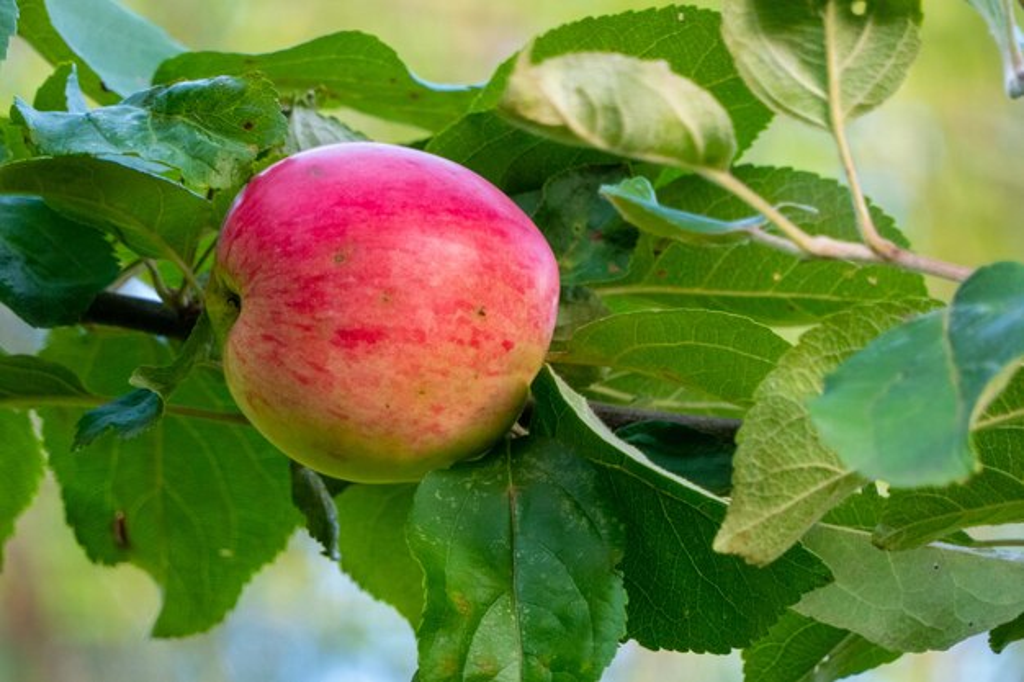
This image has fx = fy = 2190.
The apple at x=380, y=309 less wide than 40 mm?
no
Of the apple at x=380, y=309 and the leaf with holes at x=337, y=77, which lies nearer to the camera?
apple
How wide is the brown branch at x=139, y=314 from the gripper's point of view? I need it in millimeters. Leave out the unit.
7
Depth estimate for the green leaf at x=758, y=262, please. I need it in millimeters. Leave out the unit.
494
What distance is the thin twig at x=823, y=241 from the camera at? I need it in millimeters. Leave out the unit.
388
